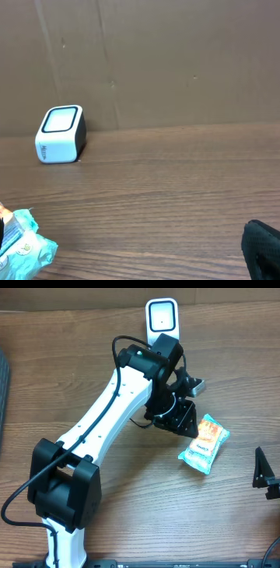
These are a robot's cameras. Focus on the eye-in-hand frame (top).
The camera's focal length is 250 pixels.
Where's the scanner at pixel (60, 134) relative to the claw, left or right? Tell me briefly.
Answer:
Horizontally, the scanner at pixel (60, 134) is offset from the gripper to the left.
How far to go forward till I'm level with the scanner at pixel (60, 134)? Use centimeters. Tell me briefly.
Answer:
The gripper's remaining advance to be level with the scanner at pixel (60, 134) is 40.2 centimeters.
